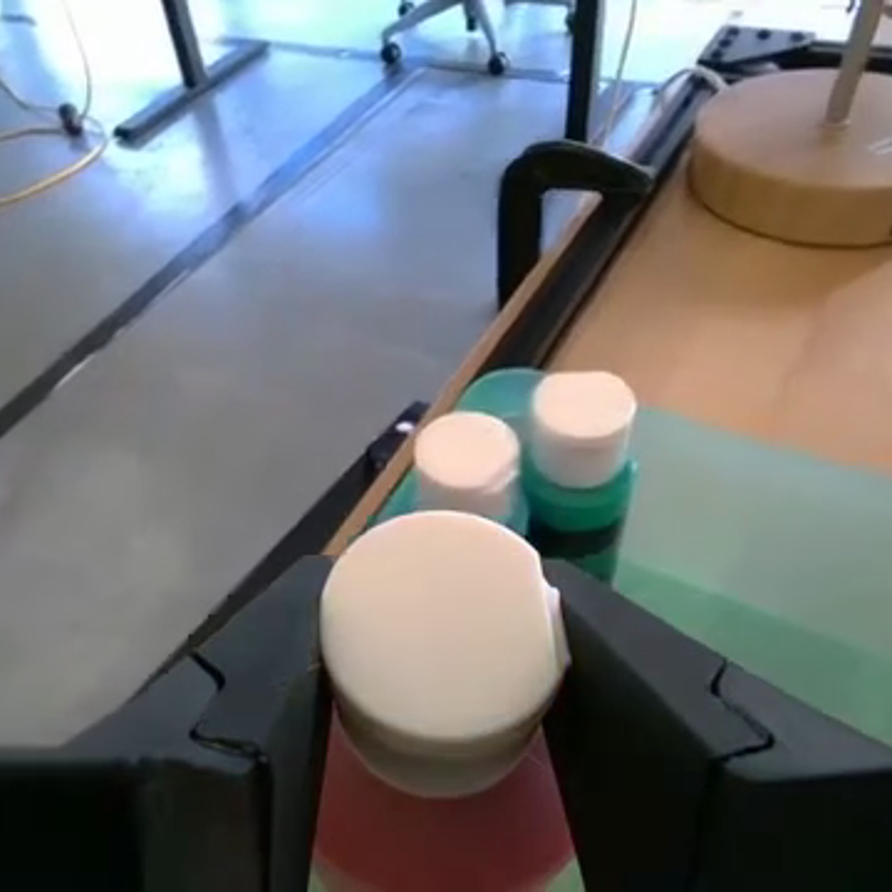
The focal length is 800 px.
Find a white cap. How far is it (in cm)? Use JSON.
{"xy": [585, 407], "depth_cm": 21.5}
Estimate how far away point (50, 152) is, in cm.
254.7
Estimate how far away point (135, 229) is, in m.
2.167
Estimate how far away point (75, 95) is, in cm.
283.4
